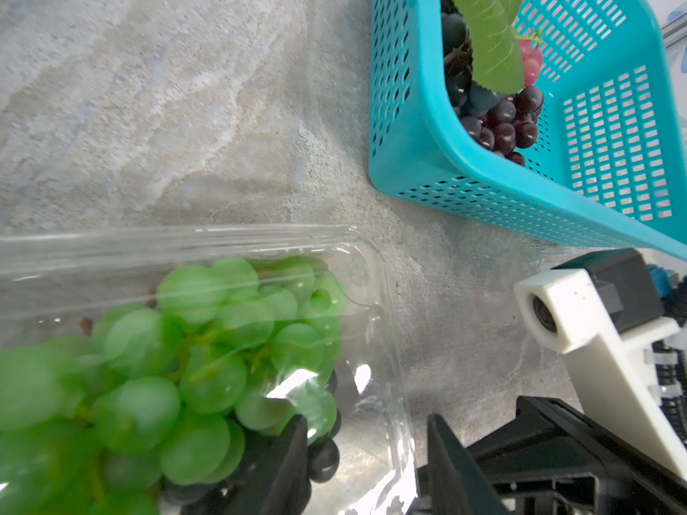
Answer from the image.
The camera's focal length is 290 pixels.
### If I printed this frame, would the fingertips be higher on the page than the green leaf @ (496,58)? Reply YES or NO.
NO.

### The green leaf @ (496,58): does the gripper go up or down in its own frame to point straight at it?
Up.

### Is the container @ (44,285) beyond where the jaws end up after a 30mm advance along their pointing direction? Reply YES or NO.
YES.

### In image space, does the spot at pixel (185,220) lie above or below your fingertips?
Above.

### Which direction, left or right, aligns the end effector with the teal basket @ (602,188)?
right

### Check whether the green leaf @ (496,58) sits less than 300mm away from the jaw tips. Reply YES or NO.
YES.

